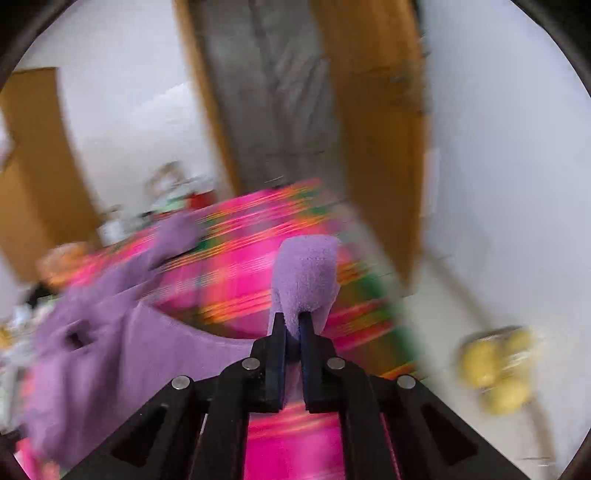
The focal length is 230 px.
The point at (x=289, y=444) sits 0.128 m from the camera.
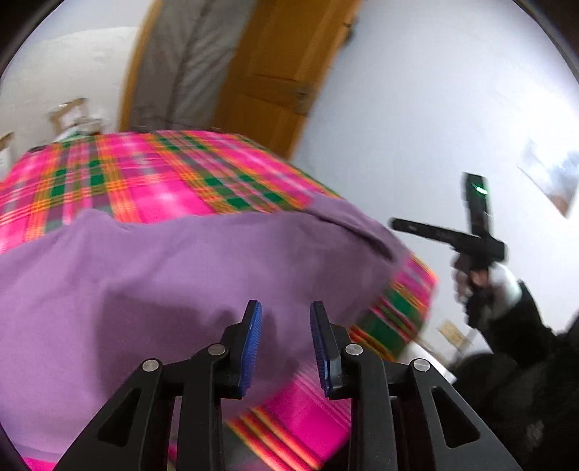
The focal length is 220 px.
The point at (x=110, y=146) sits 0.341 m from the camera.
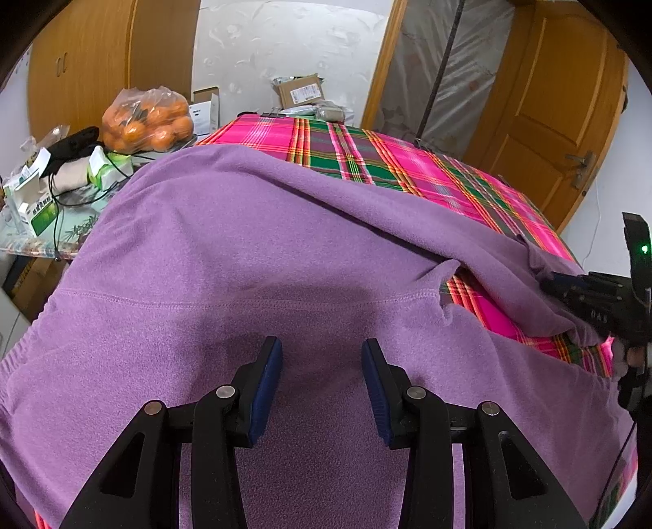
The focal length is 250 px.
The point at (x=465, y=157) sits 1.470 m from the camera.
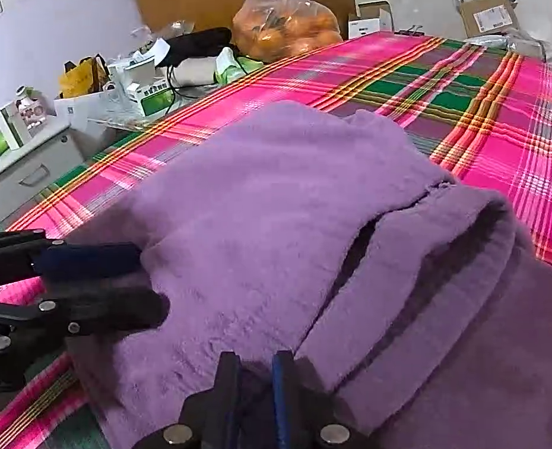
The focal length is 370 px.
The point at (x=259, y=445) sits 0.103 m from the camera.
